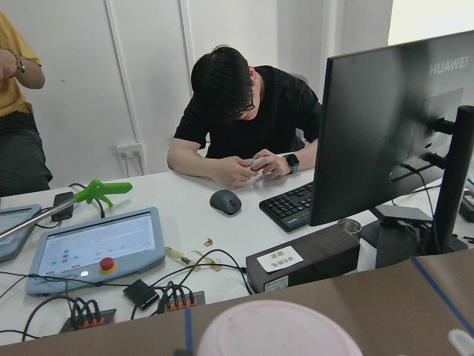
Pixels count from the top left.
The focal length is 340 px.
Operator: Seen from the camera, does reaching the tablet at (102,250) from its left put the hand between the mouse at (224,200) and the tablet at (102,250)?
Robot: No
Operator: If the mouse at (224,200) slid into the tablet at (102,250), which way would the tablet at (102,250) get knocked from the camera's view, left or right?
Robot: Left
